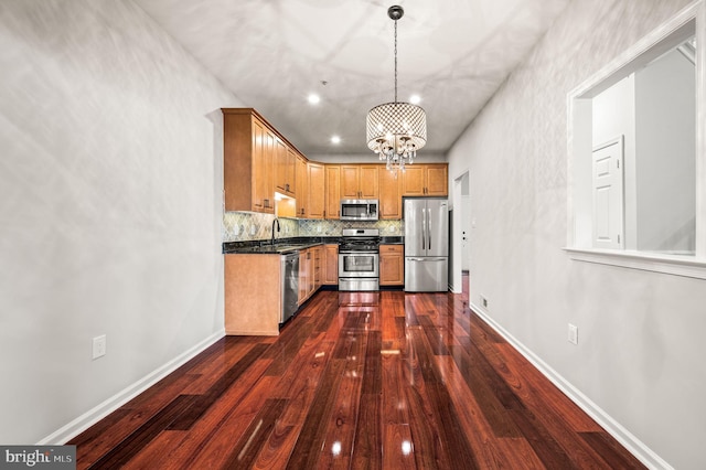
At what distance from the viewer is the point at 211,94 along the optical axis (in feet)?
10.1

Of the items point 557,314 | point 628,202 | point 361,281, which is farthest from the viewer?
point 361,281

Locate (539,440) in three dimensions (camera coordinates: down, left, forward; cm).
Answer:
(104, -94, 161)

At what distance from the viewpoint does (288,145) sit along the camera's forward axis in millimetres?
4555

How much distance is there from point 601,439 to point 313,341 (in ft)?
7.29

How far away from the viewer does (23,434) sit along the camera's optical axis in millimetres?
1466

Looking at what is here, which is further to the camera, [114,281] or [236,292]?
[236,292]

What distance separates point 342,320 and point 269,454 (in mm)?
2368

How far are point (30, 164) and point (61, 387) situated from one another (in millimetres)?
1118

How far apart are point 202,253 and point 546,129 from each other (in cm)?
306

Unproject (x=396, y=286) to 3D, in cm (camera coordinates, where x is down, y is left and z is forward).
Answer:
(94, -80, 587)

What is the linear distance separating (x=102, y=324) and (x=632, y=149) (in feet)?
14.6

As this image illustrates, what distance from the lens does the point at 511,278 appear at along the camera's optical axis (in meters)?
3.09

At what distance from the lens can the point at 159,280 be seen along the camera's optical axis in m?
2.34

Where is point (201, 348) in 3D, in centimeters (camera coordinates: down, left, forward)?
(102, 137, 288)

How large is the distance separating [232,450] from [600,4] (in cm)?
310

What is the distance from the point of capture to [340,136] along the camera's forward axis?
16.8 ft

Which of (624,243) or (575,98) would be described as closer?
(575,98)

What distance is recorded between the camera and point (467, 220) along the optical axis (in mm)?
8477

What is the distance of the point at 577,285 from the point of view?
2049 millimetres

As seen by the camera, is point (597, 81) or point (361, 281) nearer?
point (597, 81)

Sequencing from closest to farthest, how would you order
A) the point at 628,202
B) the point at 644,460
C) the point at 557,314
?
the point at 644,460
the point at 557,314
the point at 628,202

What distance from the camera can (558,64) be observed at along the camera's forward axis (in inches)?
89.1
